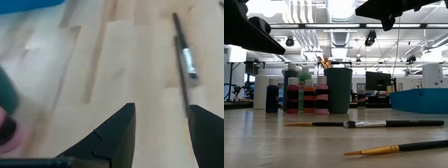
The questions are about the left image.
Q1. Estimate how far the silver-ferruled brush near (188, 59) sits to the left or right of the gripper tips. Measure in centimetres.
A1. right by 4.5

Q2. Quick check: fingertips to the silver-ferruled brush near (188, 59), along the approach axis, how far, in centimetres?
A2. 16.3

